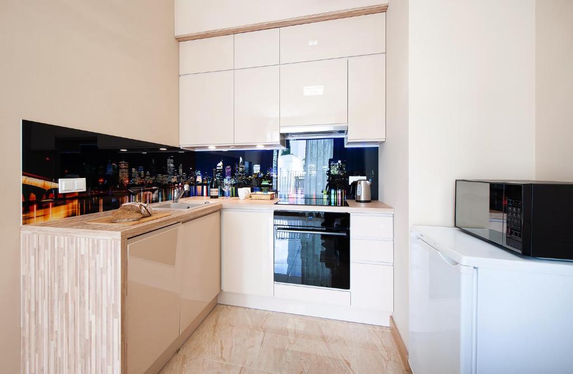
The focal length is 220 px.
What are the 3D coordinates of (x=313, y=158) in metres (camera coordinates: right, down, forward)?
(0.31, -0.33, 2.57)

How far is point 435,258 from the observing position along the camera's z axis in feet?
3.47

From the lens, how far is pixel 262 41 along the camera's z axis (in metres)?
2.25

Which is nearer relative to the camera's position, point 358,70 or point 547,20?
point 547,20

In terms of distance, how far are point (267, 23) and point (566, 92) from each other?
2219 millimetres

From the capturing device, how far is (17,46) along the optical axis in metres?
1.16

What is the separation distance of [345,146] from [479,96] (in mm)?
1176

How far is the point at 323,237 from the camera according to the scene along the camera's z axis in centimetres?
194

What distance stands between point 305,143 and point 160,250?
1.82 meters

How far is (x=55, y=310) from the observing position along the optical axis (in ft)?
3.80

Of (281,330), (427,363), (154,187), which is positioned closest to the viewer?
(427,363)

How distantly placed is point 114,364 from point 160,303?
0.33 metres

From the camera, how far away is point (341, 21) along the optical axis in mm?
2074

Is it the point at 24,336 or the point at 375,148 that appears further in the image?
the point at 375,148

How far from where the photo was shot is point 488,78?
1.35 m

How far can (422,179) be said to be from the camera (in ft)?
4.70

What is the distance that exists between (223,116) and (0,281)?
191 centimetres

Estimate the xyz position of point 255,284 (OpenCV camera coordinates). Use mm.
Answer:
(-291, 916, 2074)

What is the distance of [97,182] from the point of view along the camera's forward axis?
162cm

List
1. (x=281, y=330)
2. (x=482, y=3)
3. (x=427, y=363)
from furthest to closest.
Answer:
(x=281, y=330)
(x=482, y=3)
(x=427, y=363)

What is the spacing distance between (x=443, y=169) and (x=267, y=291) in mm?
1721

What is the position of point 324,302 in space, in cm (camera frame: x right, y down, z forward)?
(33, 101, 194)
